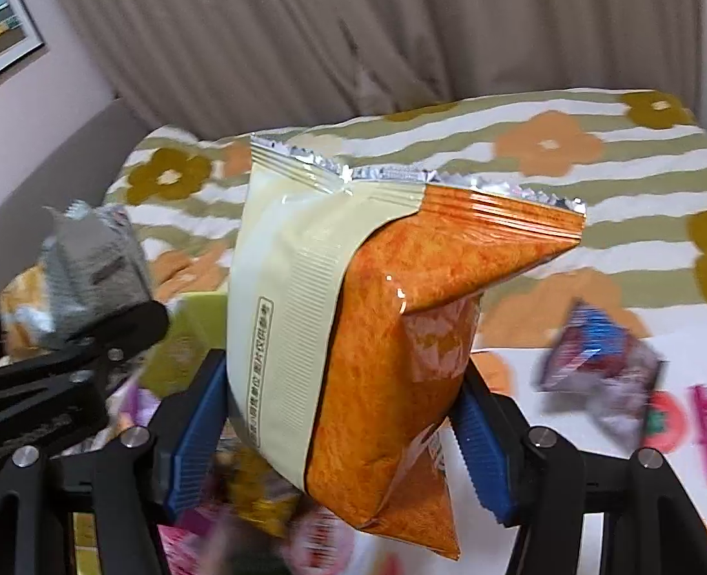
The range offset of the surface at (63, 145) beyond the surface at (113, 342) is 94.7 cm.
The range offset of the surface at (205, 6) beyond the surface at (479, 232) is 98.2 cm.
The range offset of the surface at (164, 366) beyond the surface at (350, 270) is 29.1 cm.
